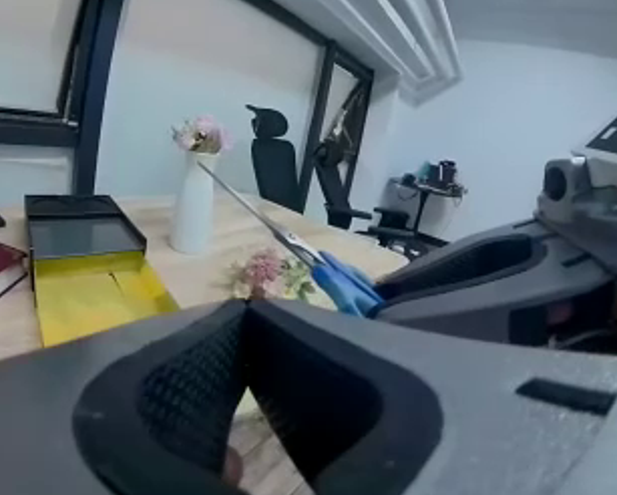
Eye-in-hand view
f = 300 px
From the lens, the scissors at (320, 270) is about 0.149 m away.
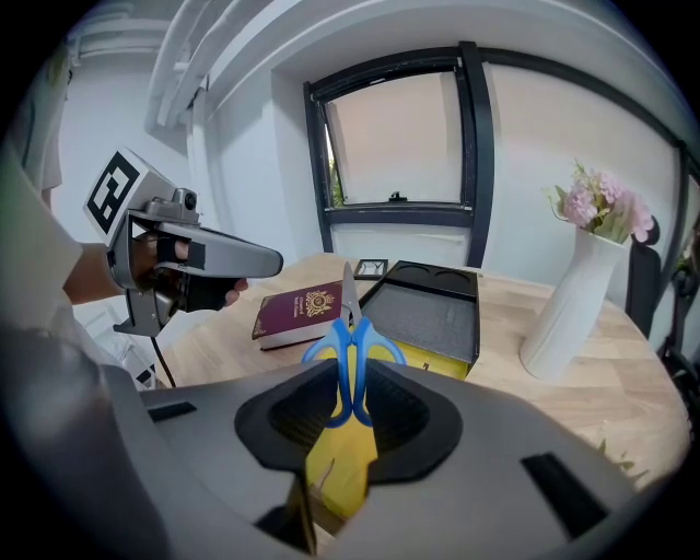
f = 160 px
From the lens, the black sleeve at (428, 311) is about 0.273 m away.
